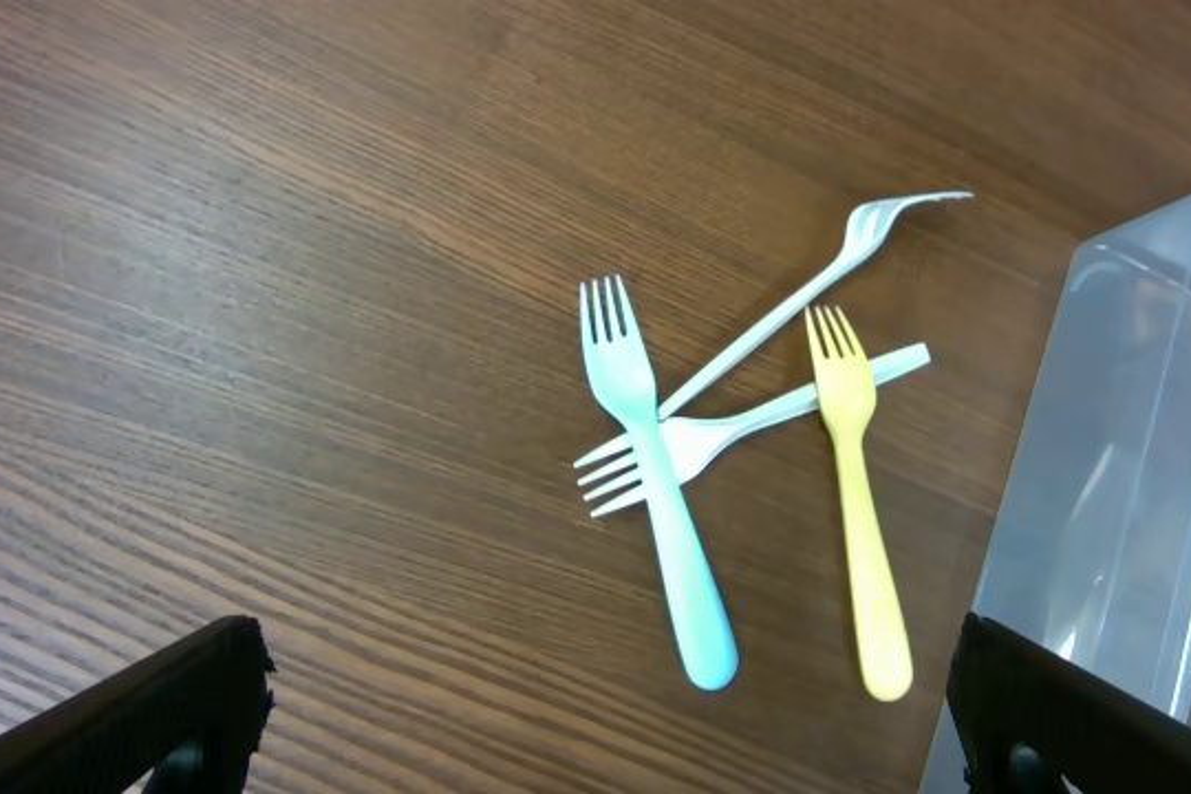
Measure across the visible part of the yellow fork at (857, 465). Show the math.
True size: about 15.8 cm
Edges: (833, 307), (894, 699)
Size in pixels = sqrt((894 - 833)^2 + (699 - 307)^2) = 397 px
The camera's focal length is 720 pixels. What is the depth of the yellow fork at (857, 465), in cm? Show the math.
Distance = focal length * true size / size in pixels = 720 * 15.8 / 397 = 28.7 cm
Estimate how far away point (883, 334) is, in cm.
30.5
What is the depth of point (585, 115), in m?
0.29
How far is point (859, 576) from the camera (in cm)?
28.4
